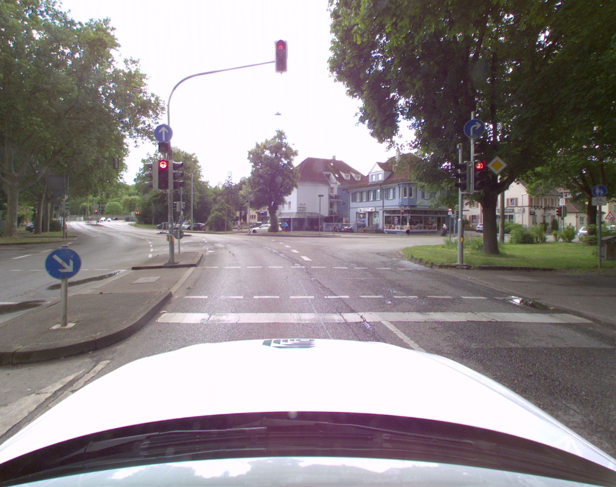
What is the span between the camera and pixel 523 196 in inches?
2078

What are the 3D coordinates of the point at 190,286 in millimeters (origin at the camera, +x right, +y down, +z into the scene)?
(-2655, 945, 7061)

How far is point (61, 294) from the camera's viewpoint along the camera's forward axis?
670 cm

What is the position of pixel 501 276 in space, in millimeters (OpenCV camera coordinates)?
(5345, 859, 9424)

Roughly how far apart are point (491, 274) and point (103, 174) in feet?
120

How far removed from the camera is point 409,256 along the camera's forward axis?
13537 mm

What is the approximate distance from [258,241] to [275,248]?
616 centimetres

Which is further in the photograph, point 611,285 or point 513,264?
point 513,264

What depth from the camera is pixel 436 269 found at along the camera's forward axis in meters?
10.6

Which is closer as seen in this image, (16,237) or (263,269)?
(263,269)

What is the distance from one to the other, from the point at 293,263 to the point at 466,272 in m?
5.36

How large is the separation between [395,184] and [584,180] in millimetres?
23099

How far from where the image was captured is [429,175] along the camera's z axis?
49.6ft

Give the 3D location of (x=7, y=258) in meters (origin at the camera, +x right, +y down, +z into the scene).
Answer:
(-13.64, 0.68, 13.48)

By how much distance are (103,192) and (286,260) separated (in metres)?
51.4

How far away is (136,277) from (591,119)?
13.4 meters

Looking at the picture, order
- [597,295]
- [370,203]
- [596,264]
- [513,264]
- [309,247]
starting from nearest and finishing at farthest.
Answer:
[597,295], [513,264], [596,264], [309,247], [370,203]

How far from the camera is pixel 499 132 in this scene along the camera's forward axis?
1283 centimetres

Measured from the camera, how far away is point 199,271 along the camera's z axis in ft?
30.6

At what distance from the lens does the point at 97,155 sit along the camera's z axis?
29.7 meters

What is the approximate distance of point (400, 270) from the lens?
34.0 feet

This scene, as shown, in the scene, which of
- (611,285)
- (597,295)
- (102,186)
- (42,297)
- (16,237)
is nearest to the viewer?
(42,297)

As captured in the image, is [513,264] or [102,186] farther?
[102,186]
